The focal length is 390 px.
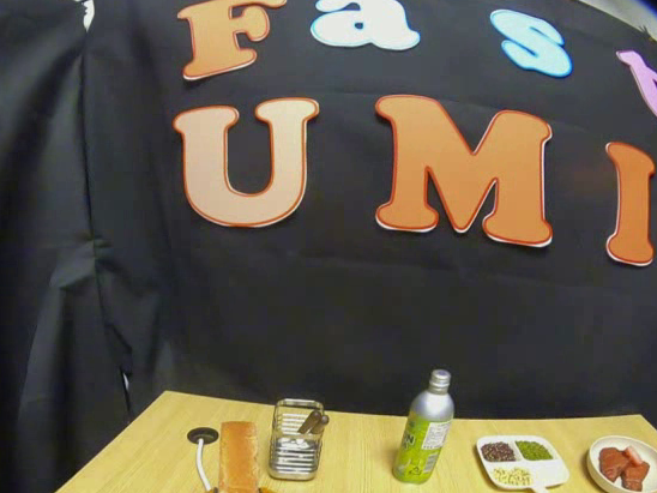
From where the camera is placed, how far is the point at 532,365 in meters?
0.742

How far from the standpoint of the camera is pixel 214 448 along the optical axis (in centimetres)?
52.4

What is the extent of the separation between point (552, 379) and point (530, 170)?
1.644ft

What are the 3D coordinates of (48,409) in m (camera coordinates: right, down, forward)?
(-0.607, 0.388, 0.627)

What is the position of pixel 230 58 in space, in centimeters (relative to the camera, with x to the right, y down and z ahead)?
(-19.1, -52.7, 81.7)

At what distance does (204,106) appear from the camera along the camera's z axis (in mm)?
835

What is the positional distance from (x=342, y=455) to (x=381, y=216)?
507mm

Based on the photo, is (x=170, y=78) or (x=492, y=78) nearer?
(x=492, y=78)

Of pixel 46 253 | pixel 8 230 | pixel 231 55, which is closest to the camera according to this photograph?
pixel 8 230

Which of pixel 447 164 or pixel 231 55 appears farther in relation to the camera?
pixel 231 55

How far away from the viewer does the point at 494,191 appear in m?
0.734

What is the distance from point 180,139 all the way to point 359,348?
674 millimetres

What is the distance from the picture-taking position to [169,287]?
90.7 cm

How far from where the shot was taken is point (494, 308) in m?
0.755

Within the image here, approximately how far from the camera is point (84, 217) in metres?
0.811

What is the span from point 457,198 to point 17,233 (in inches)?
35.00

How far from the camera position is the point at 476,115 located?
72.6 cm

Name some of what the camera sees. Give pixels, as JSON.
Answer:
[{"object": "bread slice", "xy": [237, 484]}]
